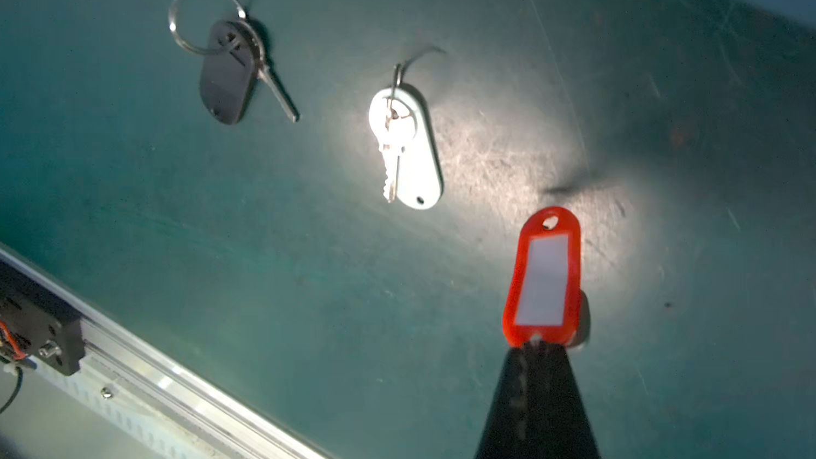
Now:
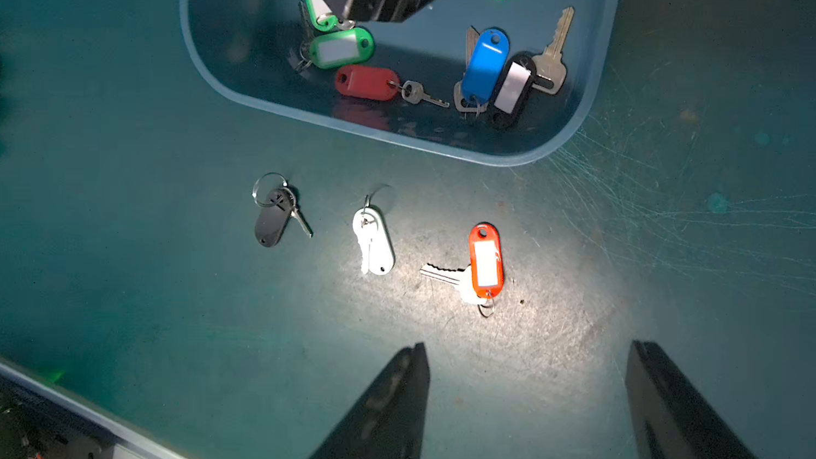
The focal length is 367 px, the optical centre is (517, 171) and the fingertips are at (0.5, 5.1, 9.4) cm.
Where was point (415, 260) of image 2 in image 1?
[481, 197]
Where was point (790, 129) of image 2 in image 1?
out of view
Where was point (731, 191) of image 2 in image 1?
out of view
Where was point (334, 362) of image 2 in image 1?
[345, 304]
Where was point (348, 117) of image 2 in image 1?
out of view
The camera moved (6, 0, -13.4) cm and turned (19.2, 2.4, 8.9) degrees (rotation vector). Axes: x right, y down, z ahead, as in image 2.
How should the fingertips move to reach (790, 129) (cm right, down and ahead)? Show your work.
Match in image 1: out of view, so can't triangulate
Depth by eye ≈ 22.5 cm
Right of the camera ≈ 16.7 cm
Down from the camera ≈ -2.4 cm
Offset = (right, down, depth) - fingertips = (16.7, -2.4, 22.5) - (0.5, 5.1, 9.4) = (16.2, -7.5, 13.1) cm
Between the fingers? no
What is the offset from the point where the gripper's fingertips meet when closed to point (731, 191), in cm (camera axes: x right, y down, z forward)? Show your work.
Match in image 1: out of view, so can't triangulate
Depth by eye ≈ 23.4 cm
Right of the camera = (x - centre x) · depth / focal length = (731 - 517) · 23.4 / 367 = 13.6 cm
Down from the camera = (y - centre y) · depth / focal length = (191 - 171) · 23.4 / 367 = 1.3 cm
Offset = (right, down, depth) - fingertips = (13.6, 1.3, 23.4) - (0.5, 5.1, 9.4) = (13.1, -3.8, 14.0) cm
Between the fingers? no
